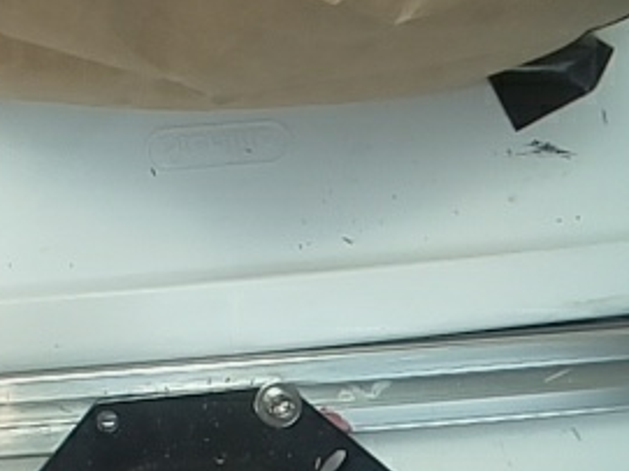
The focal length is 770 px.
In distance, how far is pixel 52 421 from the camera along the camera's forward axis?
260mm

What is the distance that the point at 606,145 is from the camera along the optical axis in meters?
0.324

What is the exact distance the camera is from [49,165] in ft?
0.875

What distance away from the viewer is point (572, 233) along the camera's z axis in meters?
0.317

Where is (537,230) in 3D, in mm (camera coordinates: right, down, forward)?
(82, -1, 313)

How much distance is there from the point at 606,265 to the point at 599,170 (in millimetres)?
37

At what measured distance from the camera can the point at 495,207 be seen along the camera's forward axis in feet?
1.019

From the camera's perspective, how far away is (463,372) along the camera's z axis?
0.303 m

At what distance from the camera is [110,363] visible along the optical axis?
0.265 meters

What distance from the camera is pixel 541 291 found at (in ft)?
1.006

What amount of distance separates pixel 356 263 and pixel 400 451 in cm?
7.2

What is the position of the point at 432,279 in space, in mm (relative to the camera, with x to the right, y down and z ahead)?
(43, 16, 296)

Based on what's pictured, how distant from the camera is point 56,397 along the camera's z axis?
10.27 inches

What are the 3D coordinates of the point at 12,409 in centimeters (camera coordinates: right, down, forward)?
(-10.6, 6.1, 25.7)
